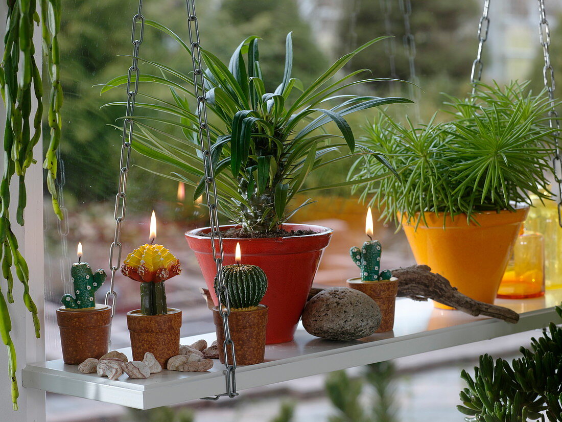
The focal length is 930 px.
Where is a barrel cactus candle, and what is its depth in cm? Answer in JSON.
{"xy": [243, 311], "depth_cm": 92.0}
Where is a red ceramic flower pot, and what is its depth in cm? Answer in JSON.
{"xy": [277, 268], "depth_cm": 99.3}
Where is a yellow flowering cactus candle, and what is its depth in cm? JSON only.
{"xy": [151, 273], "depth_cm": 93.9}
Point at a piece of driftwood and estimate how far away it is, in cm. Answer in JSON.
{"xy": [431, 290], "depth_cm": 112.8}
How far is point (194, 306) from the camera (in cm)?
130.2
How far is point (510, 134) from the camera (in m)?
1.122
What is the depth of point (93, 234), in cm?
120.1
